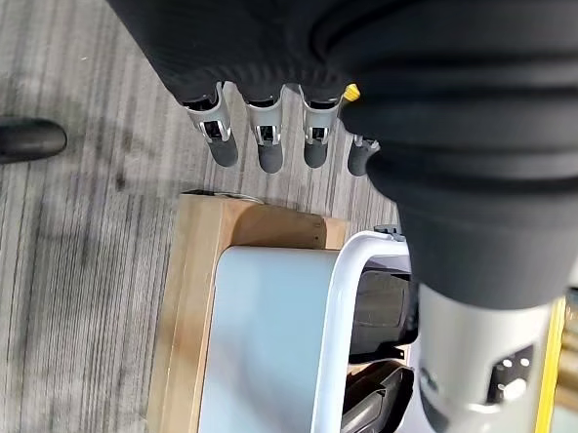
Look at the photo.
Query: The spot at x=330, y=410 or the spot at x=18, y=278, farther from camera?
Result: The spot at x=18, y=278
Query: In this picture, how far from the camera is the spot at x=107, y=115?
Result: 0.546 m
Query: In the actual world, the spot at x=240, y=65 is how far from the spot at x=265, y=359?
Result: 0.351 m
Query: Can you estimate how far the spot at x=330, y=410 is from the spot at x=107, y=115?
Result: 0.571 m
